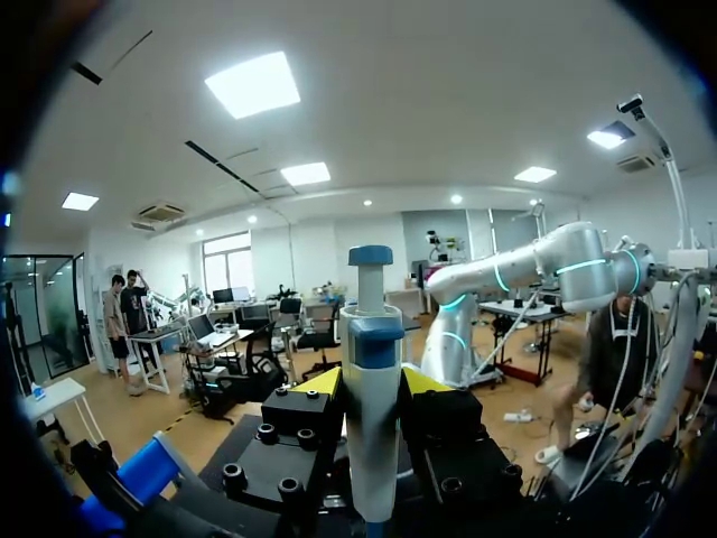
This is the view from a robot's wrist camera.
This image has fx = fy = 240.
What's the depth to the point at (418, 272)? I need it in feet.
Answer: 17.5 feet
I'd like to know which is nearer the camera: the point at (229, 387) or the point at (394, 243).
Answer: the point at (229, 387)
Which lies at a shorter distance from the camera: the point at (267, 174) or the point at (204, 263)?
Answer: the point at (267, 174)
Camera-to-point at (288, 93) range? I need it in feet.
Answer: 4.1 feet
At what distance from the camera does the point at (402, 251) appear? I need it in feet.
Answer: 17.8 feet
